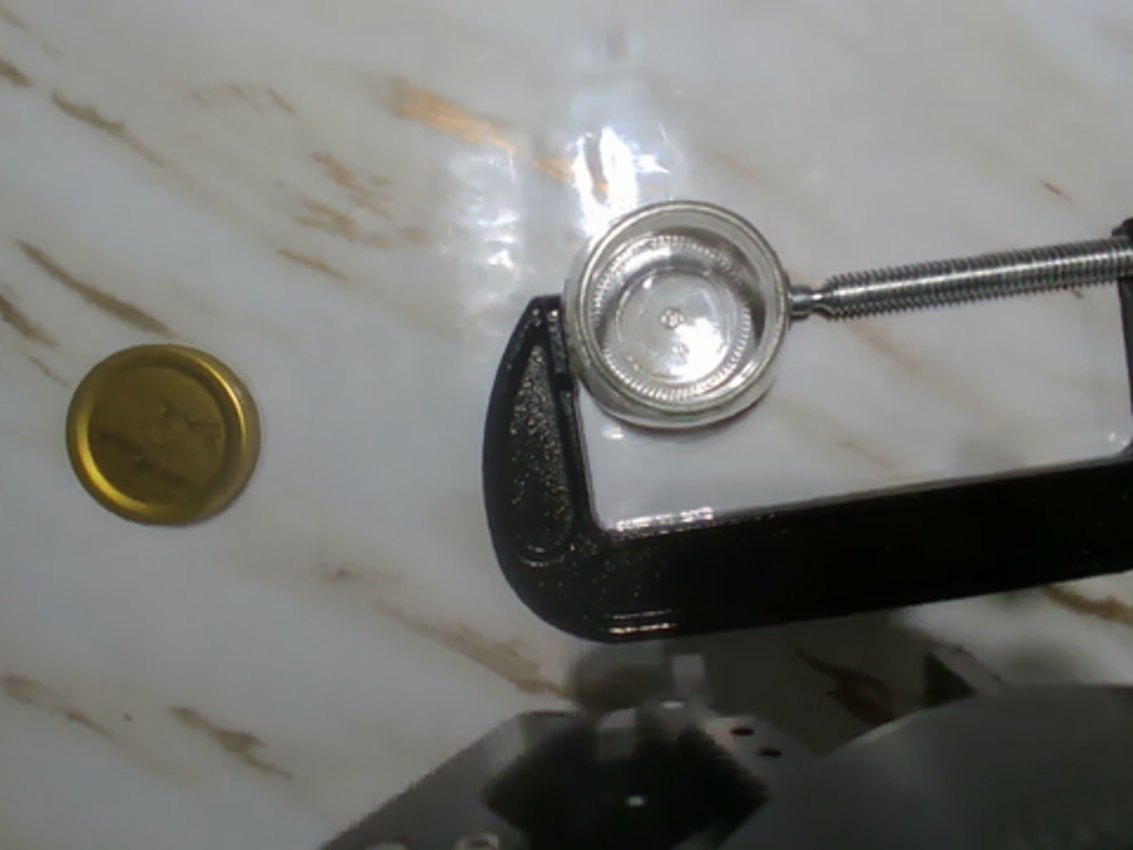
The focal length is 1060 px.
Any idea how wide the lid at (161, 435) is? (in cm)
Probably around 7.5 cm.
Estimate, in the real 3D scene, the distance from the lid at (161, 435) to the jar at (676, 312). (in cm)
That's roughly 20.7 cm.
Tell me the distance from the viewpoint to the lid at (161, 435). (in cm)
It's 41.8 cm away.
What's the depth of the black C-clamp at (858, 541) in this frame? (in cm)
About 42.1 cm from the camera.
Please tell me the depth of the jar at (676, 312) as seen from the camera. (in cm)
Looks like 42.5 cm.
